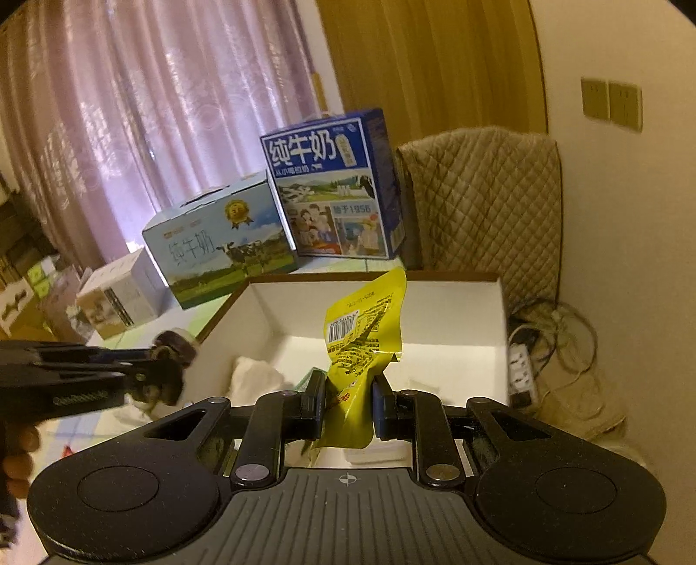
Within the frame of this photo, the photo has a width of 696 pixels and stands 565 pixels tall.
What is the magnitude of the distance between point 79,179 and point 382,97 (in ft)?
5.459

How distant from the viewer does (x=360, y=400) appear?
0.114m

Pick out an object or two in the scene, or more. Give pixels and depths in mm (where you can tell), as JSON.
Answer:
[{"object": "scrunchie", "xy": [178, 343], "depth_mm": 229}, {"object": "yellow snack packet", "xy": [363, 343]}, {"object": "box", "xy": [442, 311], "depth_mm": 386}]

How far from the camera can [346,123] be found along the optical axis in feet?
1.569

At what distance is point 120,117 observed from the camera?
3.606ft

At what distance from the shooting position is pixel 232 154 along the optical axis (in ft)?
4.523

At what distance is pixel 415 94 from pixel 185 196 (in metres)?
1.274

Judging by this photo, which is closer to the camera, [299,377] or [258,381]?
[258,381]

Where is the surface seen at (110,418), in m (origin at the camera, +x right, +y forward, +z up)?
(-0.419, 0.438, -0.208)

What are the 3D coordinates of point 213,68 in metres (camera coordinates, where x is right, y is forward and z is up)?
(-0.599, 1.094, 1.046)

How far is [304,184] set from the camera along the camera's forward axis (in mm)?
591

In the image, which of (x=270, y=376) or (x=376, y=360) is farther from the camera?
(x=270, y=376)

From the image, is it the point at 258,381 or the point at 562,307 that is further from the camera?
the point at 562,307

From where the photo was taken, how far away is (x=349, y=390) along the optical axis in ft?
0.385

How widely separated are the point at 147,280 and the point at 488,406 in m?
0.758

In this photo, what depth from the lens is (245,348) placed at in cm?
45.1

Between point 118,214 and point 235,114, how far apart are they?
82.3 centimetres

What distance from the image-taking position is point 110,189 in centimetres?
130.0
